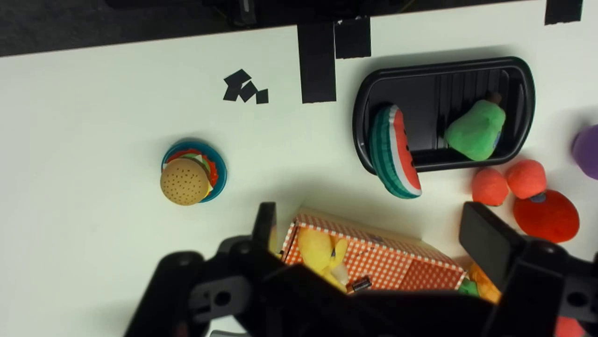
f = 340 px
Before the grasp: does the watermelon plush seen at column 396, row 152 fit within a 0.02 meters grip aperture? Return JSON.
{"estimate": false}
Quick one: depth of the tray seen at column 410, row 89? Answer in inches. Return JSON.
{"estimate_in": 19.5}
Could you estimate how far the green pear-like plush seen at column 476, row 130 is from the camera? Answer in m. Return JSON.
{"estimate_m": 0.463}
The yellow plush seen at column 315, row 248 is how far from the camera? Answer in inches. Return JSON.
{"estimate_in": 20.3}
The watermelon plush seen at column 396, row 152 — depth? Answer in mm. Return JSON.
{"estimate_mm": 452}
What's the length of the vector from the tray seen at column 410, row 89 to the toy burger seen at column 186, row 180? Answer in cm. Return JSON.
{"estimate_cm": 34.2}
